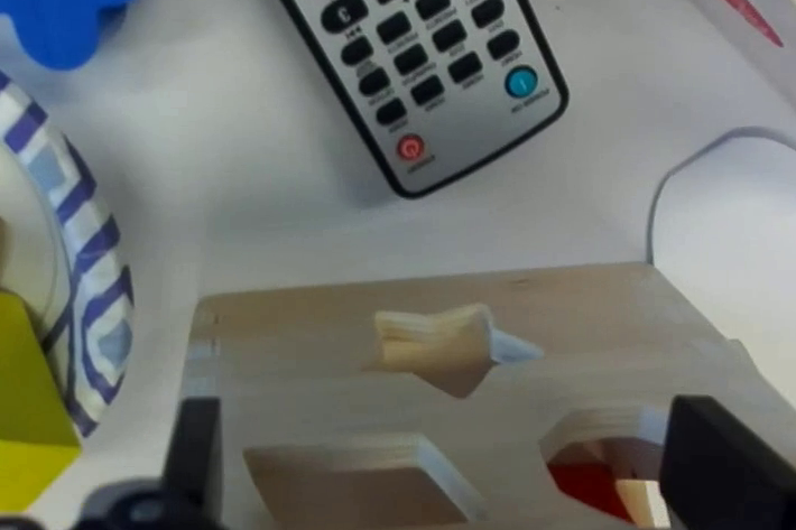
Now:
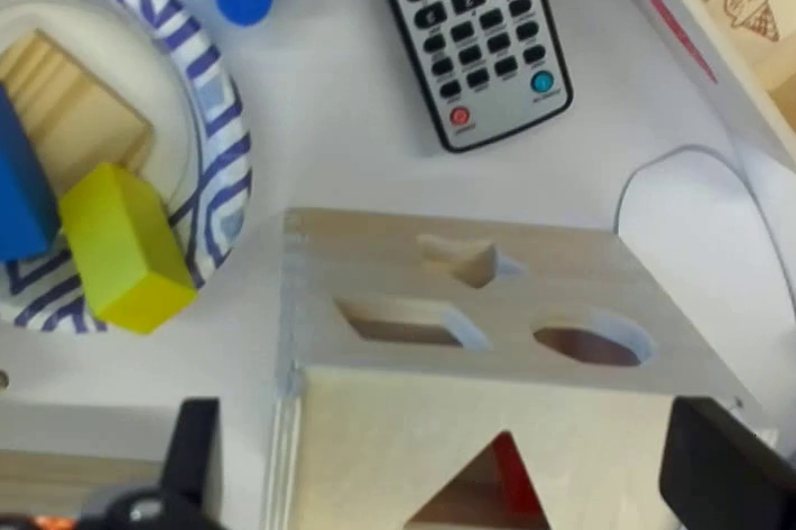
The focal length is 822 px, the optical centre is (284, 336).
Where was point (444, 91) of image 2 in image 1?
[382, 116]
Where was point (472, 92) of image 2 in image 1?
[422, 112]
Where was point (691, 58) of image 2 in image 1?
[733, 15]
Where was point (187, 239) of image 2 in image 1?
[65, 367]
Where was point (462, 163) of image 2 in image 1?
[424, 207]
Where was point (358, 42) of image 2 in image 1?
[255, 64]
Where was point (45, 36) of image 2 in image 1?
out of view
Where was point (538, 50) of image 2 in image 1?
[509, 38]
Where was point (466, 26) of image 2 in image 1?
[399, 19]
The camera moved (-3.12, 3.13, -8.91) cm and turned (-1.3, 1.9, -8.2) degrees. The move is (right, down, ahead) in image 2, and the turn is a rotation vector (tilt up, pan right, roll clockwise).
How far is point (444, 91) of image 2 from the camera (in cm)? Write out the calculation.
Match in image 1: (382, 116)
Lens distortion: small
Without the rotation = (382, 116) rotated by (1.3, -1.9, 8.2) degrees = (387, 111)
Shift in x = 387 - 444 = -57 px
Pixels from centre = 387 - 284 = 103 px
Depth = (focal length * move right - pixels from centre * move ahead) / shift = (822 * (-3.12) - 103 * (-8.91)) / (-57) = (-2564.64 - (-917.73)) / (-57) = -1646.91 / (-57) = 28.9 cm
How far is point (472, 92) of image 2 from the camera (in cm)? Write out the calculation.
Match in image 1: (422, 112)
Lens distortion: small
Without the rotation = (422, 112) rotated by (1.3, -1.9, 8.2) degrees = (427, 113)
Shift in x = 427 - 472 = -45 px
Pixels from centre = 427 - 284 = 143 px
Depth = (focal length * move right - pixels from centre * move ahead) / shift = (822 * (-3.12) - 143 * (-8.91)) / (-45) = (-2564.64 - (-1274.13)) / (-45) = -1290.51 / (-45) = 28.7 cm
